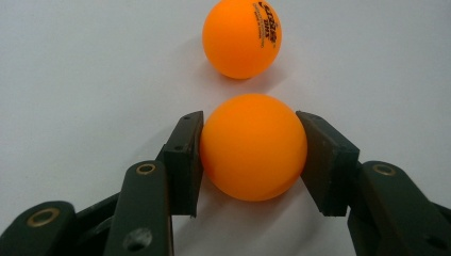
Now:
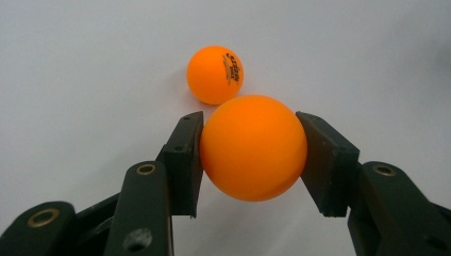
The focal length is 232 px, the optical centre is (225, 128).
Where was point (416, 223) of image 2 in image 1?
on the gripper
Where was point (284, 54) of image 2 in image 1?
[331, 15]
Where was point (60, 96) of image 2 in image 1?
[45, 75]
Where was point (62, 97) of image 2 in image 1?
[47, 76]
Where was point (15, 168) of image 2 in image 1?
out of view
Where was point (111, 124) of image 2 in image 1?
[105, 108]
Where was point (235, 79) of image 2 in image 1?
[271, 39]
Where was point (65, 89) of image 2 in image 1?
[52, 66]
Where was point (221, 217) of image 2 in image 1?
[255, 239]
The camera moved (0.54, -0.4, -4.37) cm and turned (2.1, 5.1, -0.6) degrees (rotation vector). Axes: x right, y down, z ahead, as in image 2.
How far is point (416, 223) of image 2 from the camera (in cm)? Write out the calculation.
In image 1: it moves with the camera, so can't triangulate
Estimated depth ≈ 5.2 cm
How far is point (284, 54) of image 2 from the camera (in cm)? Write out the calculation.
In image 1: (331, 15)
Lens distortion: small
Corrected for the turn = (331, 15) rotated by (-2.1, -5.1, 0.6) degrees = (307, 30)
Parallax in y = 30 − 54 = -24 px
Pixels from centre = 30 − 128 = -98 px
Depth = (focal length × move down − pixels from centre × move ahead) / parallax = (232 × (-0.4) − (-98) × (-4.37)) / (-24) = (-92.8 − 428.26) / (-24) = -521.06 / (-24) = 21.7 cm
